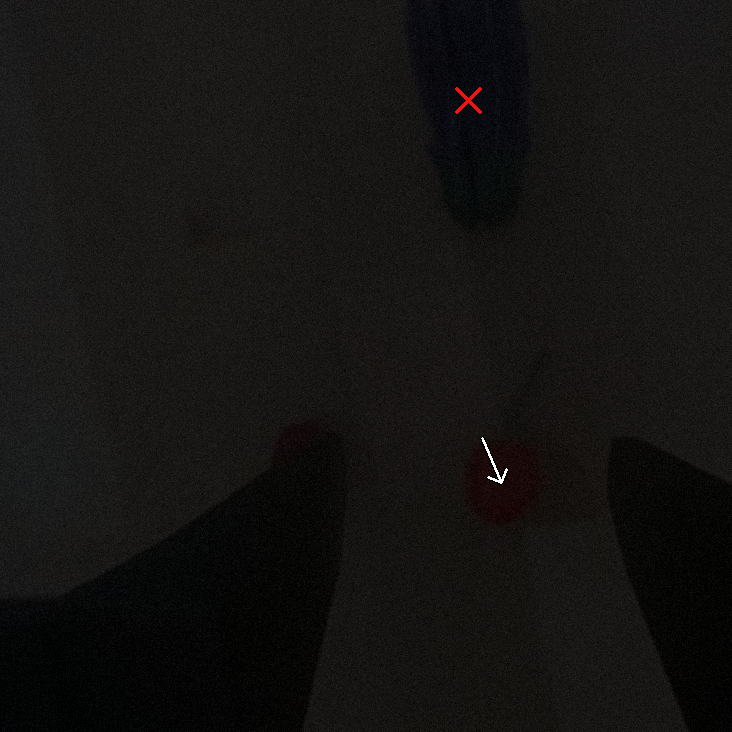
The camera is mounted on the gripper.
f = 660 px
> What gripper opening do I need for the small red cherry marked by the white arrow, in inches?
0.9 inches.
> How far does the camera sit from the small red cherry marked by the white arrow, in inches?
7.7 inches.
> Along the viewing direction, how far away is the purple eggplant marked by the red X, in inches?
7.1 inches.
